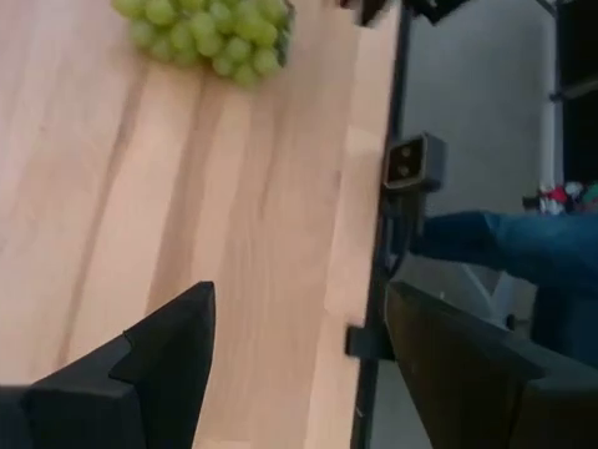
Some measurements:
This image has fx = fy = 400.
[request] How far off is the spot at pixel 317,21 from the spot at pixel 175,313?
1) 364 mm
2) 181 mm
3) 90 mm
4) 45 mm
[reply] 1)
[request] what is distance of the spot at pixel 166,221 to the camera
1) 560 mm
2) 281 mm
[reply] 2)
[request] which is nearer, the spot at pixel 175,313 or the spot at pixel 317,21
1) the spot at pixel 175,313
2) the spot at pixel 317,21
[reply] 1)
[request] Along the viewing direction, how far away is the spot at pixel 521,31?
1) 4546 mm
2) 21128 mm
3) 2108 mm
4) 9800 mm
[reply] 3)
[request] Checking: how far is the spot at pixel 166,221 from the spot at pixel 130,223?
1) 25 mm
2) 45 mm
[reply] 1)
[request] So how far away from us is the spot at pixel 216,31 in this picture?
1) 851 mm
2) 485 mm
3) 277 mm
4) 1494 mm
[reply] 3)
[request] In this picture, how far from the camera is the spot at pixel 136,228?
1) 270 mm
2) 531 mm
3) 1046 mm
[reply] 1)
